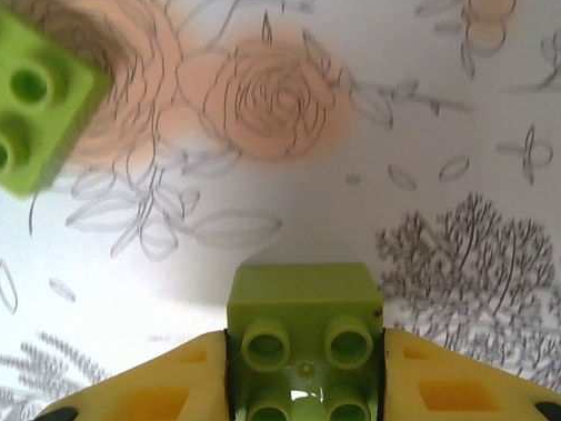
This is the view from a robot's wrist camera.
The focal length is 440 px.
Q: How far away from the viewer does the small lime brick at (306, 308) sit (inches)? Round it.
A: around 3 inches
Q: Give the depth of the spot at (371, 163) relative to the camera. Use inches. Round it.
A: around 4 inches
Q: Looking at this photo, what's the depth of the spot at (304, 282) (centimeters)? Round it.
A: around 10 centimeters
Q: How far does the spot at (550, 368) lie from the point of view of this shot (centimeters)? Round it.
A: around 11 centimeters
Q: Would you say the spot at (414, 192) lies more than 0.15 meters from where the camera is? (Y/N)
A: N
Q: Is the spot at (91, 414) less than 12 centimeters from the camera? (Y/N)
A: Y
